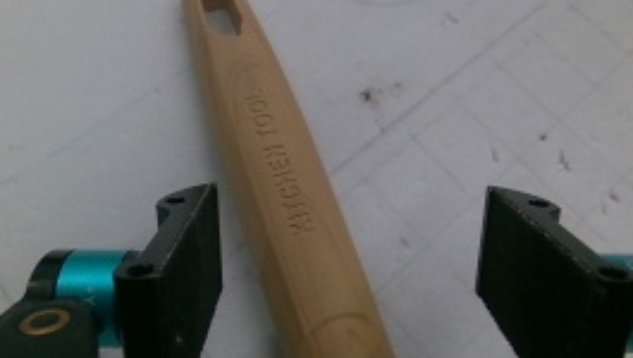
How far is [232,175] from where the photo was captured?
0.12 m

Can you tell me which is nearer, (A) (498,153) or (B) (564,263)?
(B) (564,263)

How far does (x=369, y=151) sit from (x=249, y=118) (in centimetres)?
3.6

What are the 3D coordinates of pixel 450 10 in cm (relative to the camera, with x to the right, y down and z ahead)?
(4.2, -5.3, 16.8)

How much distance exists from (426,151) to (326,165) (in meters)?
0.03

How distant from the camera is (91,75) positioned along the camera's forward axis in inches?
5.58

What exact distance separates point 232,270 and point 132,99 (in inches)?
2.18

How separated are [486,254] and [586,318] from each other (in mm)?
31

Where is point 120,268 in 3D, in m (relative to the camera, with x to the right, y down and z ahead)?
(-0.026, 0.012, 0.068)

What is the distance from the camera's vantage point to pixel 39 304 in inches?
2.66

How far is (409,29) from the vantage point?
0.532ft

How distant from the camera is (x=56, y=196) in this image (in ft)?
0.41

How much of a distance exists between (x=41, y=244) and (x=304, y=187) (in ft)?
0.21

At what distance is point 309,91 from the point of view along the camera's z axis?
5.84 inches

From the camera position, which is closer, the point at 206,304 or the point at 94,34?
the point at 206,304

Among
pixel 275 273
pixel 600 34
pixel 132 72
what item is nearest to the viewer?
pixel 275 273

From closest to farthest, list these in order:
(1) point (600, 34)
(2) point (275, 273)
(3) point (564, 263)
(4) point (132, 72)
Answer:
(3) point (564, 263)
(2) point (275, 273)
(4) point (132, 72)
(1) point (600, 34)

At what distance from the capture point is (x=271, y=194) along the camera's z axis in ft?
0.38

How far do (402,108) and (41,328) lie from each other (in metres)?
0.11

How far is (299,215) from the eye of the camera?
0.11 metres

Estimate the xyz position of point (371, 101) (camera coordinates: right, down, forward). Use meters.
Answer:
(0.016, -0.022, 0.150)

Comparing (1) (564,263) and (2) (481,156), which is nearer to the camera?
(1) (564,263)

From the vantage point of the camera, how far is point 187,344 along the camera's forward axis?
78 mm
